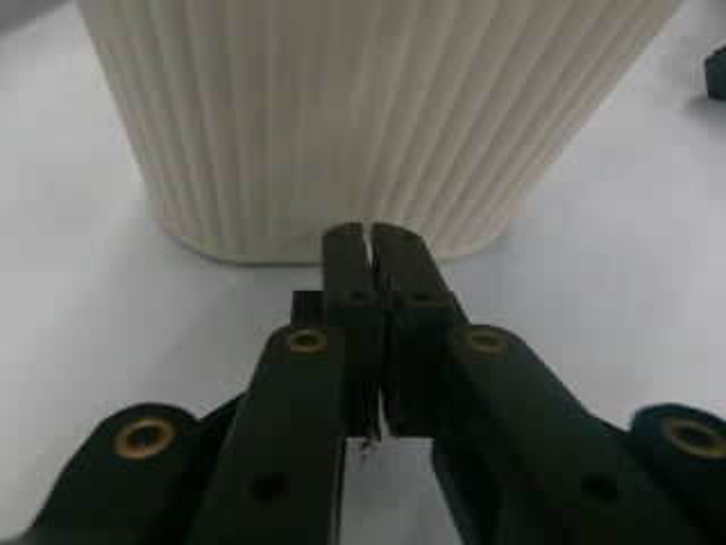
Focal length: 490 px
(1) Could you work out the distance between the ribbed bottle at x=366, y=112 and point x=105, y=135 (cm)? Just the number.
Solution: 9.1
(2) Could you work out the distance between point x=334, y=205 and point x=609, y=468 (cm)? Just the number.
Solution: 6.3
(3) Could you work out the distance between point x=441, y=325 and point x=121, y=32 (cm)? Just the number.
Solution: 6.2
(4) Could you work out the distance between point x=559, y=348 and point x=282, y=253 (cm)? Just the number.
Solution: 7.3
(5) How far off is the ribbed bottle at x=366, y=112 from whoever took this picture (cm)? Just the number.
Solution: 7.8
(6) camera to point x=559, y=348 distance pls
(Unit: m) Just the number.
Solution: 0.126
